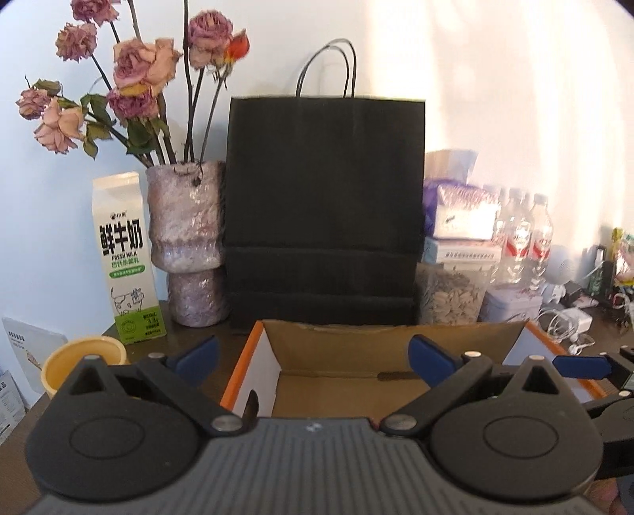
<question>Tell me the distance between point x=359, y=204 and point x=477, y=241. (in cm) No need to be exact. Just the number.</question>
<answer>16</answer>
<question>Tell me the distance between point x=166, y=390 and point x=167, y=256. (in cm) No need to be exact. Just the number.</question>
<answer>34</answer>
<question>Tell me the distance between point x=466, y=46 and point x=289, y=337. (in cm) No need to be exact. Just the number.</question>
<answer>57</answer>
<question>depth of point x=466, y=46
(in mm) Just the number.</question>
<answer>376</answer>
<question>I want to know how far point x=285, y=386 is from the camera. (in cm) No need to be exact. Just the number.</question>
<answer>31</answer>
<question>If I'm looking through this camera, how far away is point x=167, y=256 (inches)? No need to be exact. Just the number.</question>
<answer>15</answer>
